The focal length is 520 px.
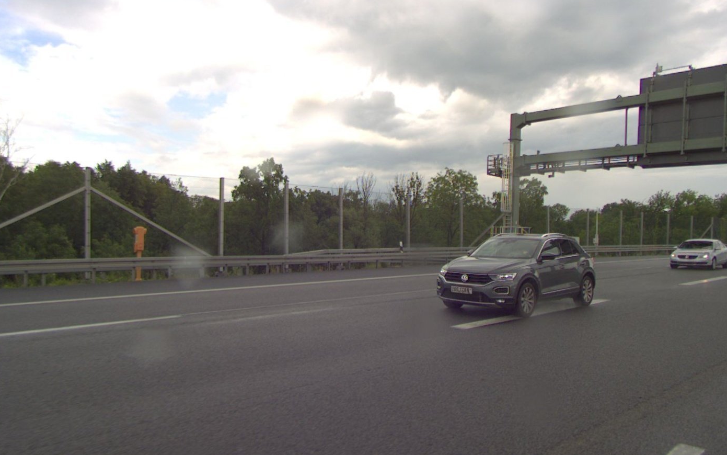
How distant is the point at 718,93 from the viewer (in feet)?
105

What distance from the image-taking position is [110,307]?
9.97m

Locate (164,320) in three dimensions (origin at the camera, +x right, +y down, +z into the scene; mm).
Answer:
(-3385, 1514, 8505)

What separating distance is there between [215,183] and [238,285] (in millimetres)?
10197

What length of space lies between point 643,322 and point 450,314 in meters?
3.14

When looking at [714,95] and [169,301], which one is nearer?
[169,301]

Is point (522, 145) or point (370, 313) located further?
point (522, 145)

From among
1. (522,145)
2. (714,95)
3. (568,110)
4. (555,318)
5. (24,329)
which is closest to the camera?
(24,329)

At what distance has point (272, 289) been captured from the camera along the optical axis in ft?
45.2

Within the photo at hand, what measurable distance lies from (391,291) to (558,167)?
28942mm

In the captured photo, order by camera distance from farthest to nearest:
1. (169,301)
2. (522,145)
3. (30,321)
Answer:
1. (522,145)
2. (169,301)
3. (30,321)

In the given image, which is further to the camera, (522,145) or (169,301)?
(522,145)

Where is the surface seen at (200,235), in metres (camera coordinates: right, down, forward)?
(-17.17, 0.77, 53.18)

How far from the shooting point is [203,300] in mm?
11204

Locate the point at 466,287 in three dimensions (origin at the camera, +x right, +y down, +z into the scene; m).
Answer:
(1.96, 1.12, 10.25)

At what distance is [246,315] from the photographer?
9.18 meters

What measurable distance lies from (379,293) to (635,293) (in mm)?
6567

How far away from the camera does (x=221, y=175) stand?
24.0 meters

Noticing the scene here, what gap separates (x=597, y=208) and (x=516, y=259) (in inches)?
1567

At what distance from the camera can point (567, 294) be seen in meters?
11.0

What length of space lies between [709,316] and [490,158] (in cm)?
3043

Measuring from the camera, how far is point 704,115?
107 ft

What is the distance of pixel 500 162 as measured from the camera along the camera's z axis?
130ft
